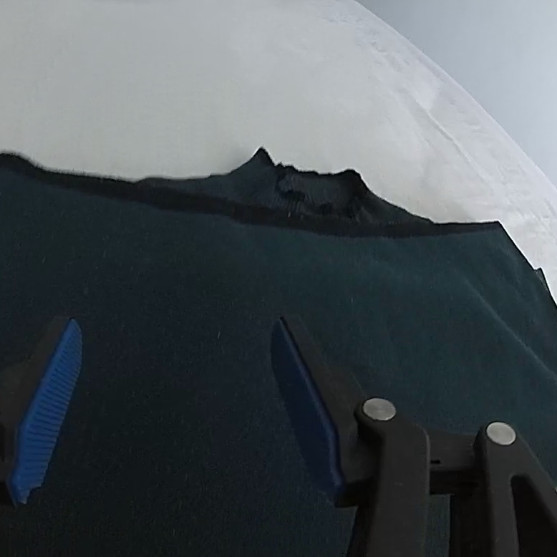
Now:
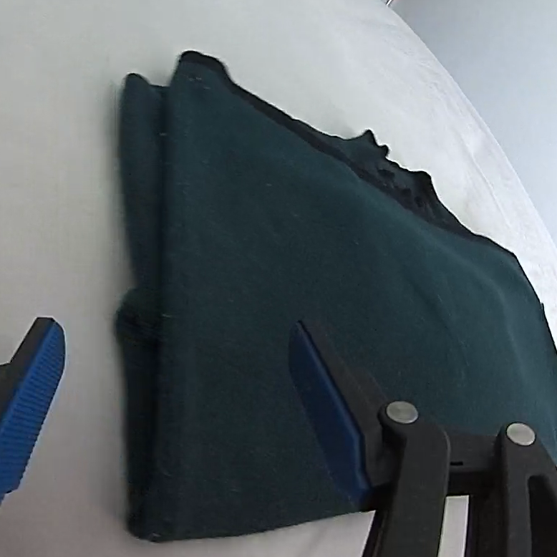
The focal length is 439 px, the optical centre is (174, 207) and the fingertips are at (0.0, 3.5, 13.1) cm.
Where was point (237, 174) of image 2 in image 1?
[42, 289]
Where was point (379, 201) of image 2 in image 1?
[279, 243]
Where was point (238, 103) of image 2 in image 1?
[48, 194]
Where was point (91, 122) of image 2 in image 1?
out of view
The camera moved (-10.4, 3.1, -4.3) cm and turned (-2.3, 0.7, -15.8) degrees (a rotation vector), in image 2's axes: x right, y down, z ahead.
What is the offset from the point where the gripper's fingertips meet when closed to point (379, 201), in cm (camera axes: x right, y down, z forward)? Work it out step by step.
Match in image 1: (279, 243)
Lens distortion: too large to triangulate
Depth ~ 30.6 cm
Right of the camera ~ 15.5 cm
Down from the camera ~ -0.4 cm
From the fingertips = (right, down, depth) - fingertips = (15.5, -0.4, 30.6) - (0.0, 3.5, 13.1) = (15.5, -3.9, 17.5) cm
Between the fingers? no
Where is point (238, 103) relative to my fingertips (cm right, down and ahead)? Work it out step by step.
Match in image 1: (48, 194)
Lens distortion: small
With the camera's turn undone = (48, 194) rotated by (2.3, -0.7, 15.8) degrees = (53, 142)
Parallax in x = 53 - 238 = -185 px
Pixels from centre = 53 - 174 = -121 px
Depth = (focal length * move right - pixels from centre * move ahead) / parallax = (439 * (-10.4) - (-121) * (-4.3)) / (-185) = (-4565.6 - 520.3) / (-185) = -5085.9 / (-185) = 27.5 cm
Right of the camera ~ 4.1 cm
Down from the camera ~ -6.7 cm
From the fingertips = (right, down, depth) - fingertips = (4.1, -6.7, 27.5) - (0.0, 3.5, 13.1) = (4.1, -10.2, 14.4) cm
Between the fingers? no
